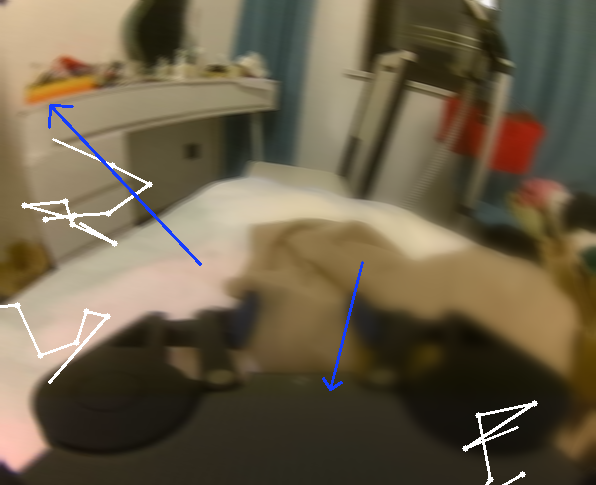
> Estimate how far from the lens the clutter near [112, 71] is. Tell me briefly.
I'd say 721 mm.
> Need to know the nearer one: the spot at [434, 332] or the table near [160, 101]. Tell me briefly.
Going with the spot at [434, 332].
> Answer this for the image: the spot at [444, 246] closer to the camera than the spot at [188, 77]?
Yes
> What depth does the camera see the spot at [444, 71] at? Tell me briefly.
1110 mm, roughly.
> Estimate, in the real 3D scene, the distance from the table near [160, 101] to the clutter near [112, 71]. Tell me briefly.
They're about 269 mm apart.
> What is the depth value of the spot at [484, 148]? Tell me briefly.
About 602 mm.
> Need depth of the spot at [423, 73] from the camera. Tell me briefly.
Somewhere near 1180 mm.
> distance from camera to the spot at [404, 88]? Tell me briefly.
Roughly 702 mm.
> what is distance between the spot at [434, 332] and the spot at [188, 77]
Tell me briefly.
1412 mm or so.
